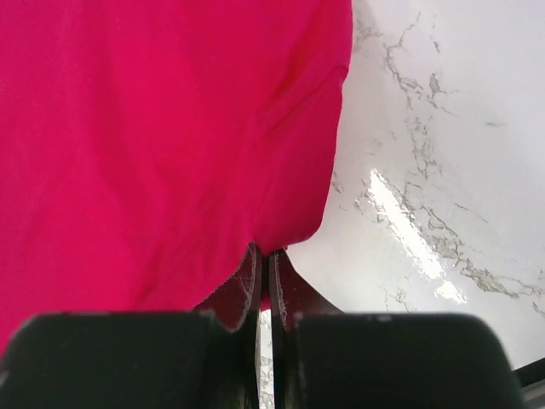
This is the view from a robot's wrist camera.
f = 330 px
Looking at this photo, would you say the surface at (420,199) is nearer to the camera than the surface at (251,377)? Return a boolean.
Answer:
false
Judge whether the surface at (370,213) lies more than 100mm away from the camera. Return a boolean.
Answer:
true
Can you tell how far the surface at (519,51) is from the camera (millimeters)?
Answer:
183mm
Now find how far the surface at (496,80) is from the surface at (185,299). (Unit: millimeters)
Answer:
237mm
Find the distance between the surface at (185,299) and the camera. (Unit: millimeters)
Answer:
232mm
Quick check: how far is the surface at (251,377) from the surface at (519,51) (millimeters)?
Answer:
220mm
